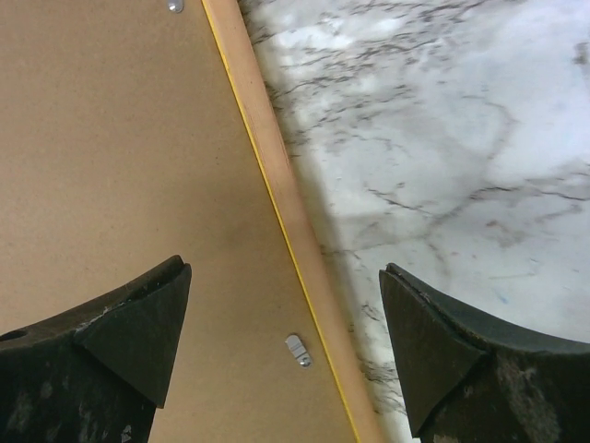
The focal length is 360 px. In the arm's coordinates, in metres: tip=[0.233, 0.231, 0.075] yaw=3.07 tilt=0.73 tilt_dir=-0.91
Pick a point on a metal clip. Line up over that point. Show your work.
Metal clip: pixel (293, 341)
Going straight down, the gripper lands at: (345, 225)
Error right in the picture ≈ -0.018 m
Error up in the picture ≈ -0.065 m
Picture right, in the arm's axes = (cos(yaw), sin(yaw)) = (cos(3.07), sin(3.07)) = (-0.997, 0.072)
Picture up, in the arm's axes = (-sin(yaw), cos(yaw)) = (-0.072, -0.997)
Move = error right * picture right + error up * picture up = -0.018 * (-0.997, 0.072) + (-0.065) * (-0.072, -0.997) = (0.023, 0.064) m
Target = tip + move = (0.233, 0.231) + (0.023, 0.064) = (0.256, 0.295) m
Distance to move = sqrt(0.023^2 + 0.064^2) = 0.068 m
Lined up before moving (within 0.02 m)? 0.068 >= 0.02, so no
